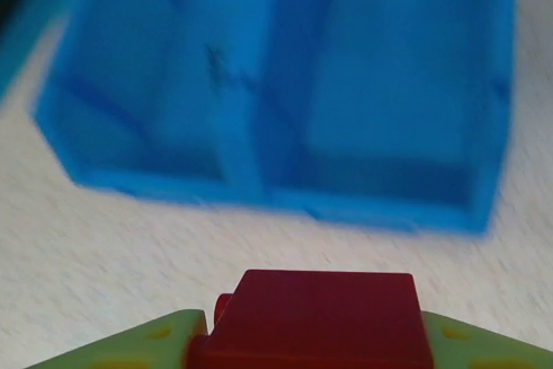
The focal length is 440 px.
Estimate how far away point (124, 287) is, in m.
0.368
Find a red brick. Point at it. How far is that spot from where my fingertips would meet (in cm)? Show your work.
Where the fingertips would meet: pixel (306, 334), depth ~ 9.3 cm
Red brick: pixel (315, 348), depth ~ 7.2 cm
Forward = object depth - fingertip depth = 7.2 - 9.3 = -2.1 cm
Right of the fingertips ~ 0.1 cm
Down from the fingertips ~ -0.6 cm
Total distance = sqrt(forward**2 + right**2 + down**2) = sqrt((-2.1)**2 + 0.1**2 + (-0.6)**2) = 2.2 cm
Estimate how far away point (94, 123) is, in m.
0.339
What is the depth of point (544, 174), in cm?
31.1
